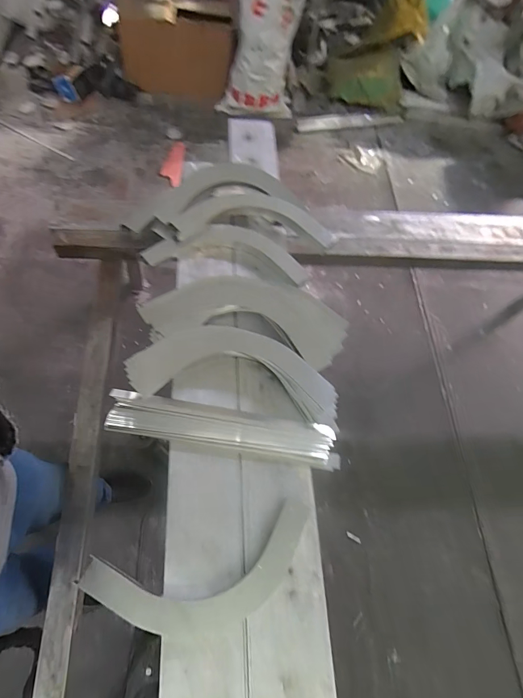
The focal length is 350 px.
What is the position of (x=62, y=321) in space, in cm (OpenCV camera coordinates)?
(-91.4, -11.7, 147.1)

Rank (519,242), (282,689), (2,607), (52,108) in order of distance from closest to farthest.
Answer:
(2,607) < (282,689) < (519,242) < (52,108)

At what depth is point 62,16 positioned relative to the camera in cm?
189.8

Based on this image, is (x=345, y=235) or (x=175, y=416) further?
(x=345, y=235)

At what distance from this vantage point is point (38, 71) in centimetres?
193.4

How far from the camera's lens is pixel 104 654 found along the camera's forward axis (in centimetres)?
100.1

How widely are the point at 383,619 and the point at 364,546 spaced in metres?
0.218

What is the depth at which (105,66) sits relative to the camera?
2.056m

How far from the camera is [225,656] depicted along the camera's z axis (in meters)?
0.582

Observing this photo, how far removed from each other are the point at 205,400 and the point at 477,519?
119.7 centimetres

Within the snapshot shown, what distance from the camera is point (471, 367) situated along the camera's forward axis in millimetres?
1744

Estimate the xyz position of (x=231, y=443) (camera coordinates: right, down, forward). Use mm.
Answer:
(-75, 206, 739)

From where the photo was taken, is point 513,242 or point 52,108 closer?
point 513,242

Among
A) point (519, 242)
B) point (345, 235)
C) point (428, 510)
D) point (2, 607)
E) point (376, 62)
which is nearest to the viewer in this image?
point (2, 607)

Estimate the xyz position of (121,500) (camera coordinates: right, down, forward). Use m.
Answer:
(-0.511, 0.543, 1.159)

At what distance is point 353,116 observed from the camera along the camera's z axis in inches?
89.13

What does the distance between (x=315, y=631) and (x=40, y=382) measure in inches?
50.96

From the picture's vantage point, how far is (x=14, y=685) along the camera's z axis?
0.916 meters

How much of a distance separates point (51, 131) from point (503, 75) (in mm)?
2530

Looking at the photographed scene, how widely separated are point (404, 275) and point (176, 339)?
4.538 ft

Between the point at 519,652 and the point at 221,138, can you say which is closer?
the point at 519,652

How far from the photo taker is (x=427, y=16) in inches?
84.61

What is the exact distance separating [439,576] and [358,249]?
3.800 ft
